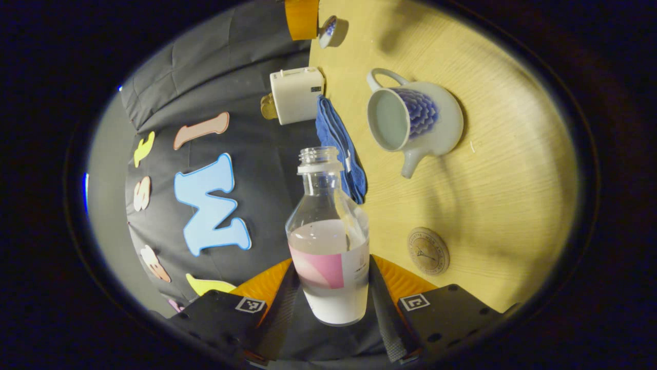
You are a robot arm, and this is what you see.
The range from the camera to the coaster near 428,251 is 23.3 cm.
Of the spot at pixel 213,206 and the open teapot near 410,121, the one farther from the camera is the spot at pixel 213,206.
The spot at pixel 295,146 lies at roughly 57.3 cm from the camera.
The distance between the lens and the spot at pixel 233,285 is 43.1 cm.
